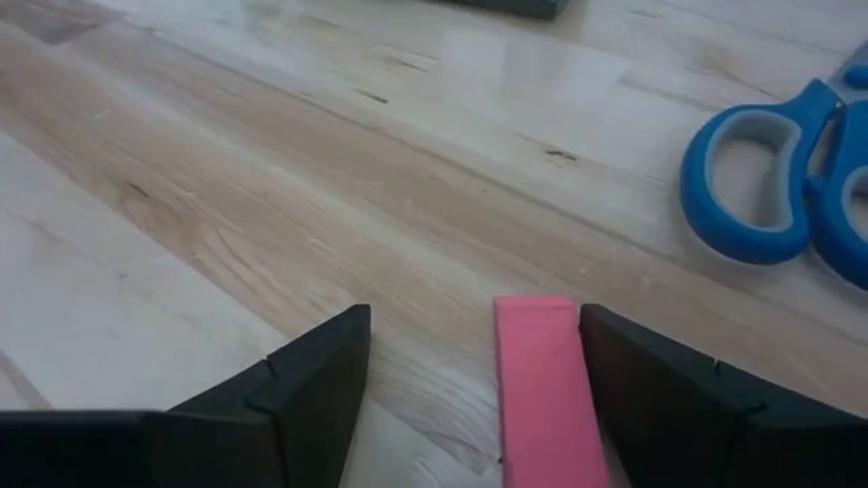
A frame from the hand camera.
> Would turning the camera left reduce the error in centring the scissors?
no
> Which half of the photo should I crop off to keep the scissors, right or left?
left
